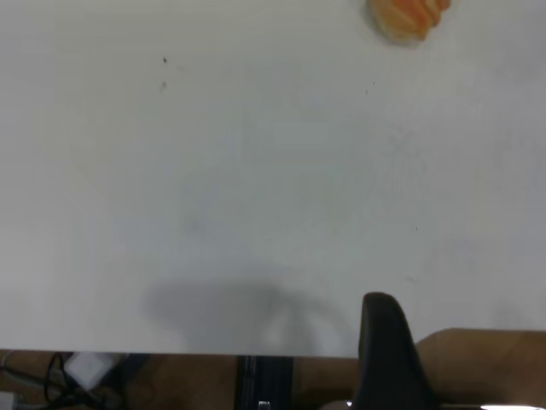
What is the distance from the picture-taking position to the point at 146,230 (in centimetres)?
41.1

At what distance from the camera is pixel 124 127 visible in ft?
1.382

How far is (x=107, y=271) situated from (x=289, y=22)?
0.822 feet

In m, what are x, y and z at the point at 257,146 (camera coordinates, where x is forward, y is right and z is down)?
(0.425, -0.018, -0.053)

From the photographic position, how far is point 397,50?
441 mm

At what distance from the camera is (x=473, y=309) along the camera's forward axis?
415mm

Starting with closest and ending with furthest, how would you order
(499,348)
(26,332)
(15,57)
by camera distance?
(26,332) < (15,57) < (499,348)

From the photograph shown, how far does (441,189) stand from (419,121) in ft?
0.193

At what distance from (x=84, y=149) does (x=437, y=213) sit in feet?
0.940

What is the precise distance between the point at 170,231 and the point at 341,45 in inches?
8.23

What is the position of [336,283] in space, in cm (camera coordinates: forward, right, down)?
(41.3, 4.6, 5.7)

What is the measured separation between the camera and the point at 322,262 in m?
0.414

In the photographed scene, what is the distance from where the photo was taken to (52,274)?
1.322 ft

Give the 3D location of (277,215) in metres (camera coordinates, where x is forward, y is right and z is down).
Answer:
(0.418, -0.001, 0.004)

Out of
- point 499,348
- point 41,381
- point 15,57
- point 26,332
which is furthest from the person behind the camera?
point 499,348

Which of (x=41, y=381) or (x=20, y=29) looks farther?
(x=41, y=381)

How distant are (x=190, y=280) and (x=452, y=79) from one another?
0.272 m

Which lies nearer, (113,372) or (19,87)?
(19,87)

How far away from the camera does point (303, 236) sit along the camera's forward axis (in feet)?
1.366

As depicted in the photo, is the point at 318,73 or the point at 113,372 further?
the point at 113,372

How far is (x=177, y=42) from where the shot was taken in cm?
43.3

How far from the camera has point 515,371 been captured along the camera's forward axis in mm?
1182

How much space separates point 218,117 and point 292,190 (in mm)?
85
